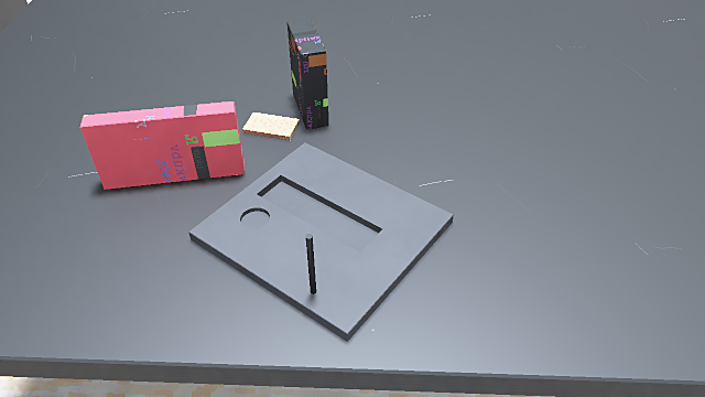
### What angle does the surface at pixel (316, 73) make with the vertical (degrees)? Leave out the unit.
0

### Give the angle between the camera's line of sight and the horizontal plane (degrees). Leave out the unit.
44

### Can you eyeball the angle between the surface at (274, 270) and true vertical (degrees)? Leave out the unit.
90

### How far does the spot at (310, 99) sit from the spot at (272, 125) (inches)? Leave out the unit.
2.2

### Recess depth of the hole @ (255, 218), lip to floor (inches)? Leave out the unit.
0.2

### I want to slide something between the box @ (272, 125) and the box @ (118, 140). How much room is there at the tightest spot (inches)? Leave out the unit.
1.9

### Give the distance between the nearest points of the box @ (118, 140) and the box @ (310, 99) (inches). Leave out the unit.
3.4

